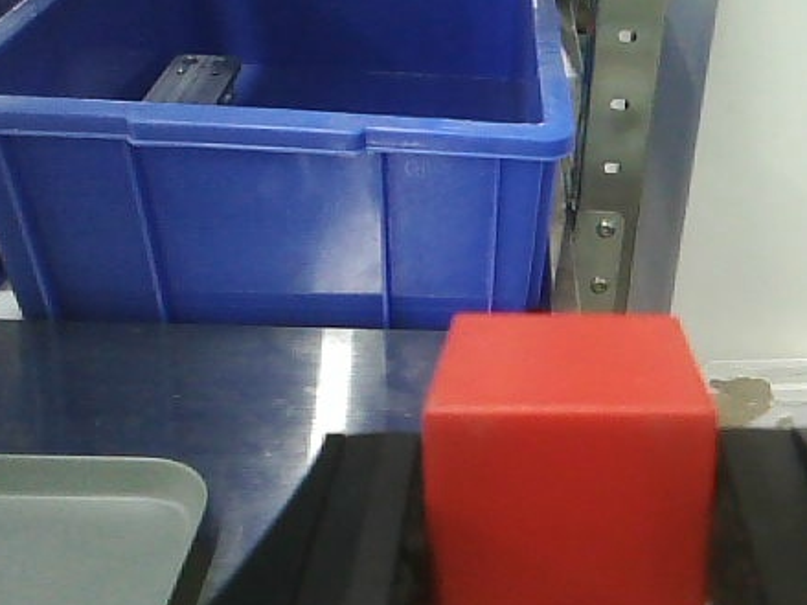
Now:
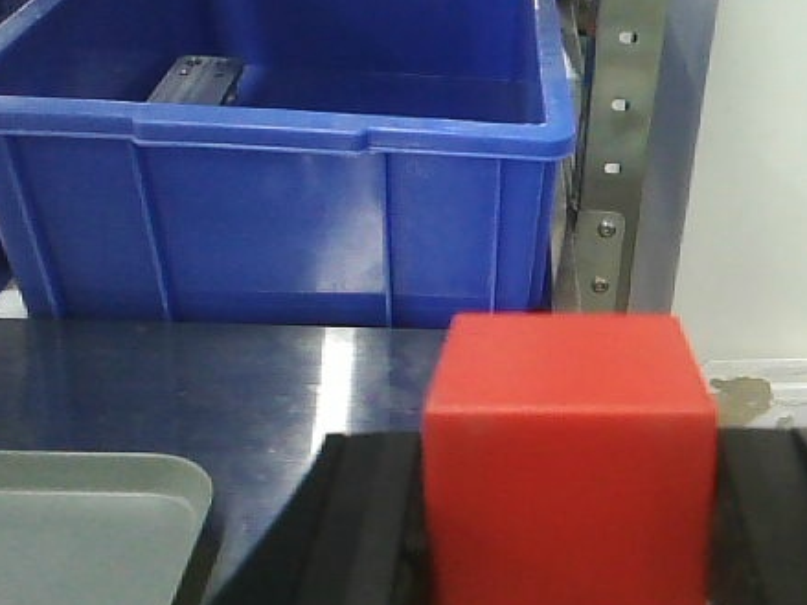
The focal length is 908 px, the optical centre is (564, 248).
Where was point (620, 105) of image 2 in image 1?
[619, 105]
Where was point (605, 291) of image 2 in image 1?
[604, 291]
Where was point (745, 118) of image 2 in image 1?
[745, 118]
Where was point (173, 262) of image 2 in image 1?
[169, 262]
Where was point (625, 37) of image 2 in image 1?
[624, 36]
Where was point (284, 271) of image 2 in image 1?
[280, 272]
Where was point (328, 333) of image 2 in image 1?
[325, 335]
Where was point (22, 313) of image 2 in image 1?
[17, 314]
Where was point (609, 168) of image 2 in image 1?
[608, 167]
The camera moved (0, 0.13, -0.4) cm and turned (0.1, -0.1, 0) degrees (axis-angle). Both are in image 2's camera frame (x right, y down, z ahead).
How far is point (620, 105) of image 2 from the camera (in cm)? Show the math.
Match in image 1: (619, 105)
Lens distortion: small
Corrected for the turn = (619, 105) rotated by (-0.1, 0.1, 0) degrees = (621, 107)
Shift in y = 107 - 105 = 2 px, too small to triangulate
Depth ≈ 66.3 cm
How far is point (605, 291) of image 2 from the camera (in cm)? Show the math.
Match in image 1: (604, 291)
Lens distortion: small
Corrected for the turn = (604, 291) rotated by (-0.1, 0.1, 0) degrees = (606, 293)
Shift in y = 293 - 291 = 2 px, too small to triangulate
Depth ≈ 72.3 cm
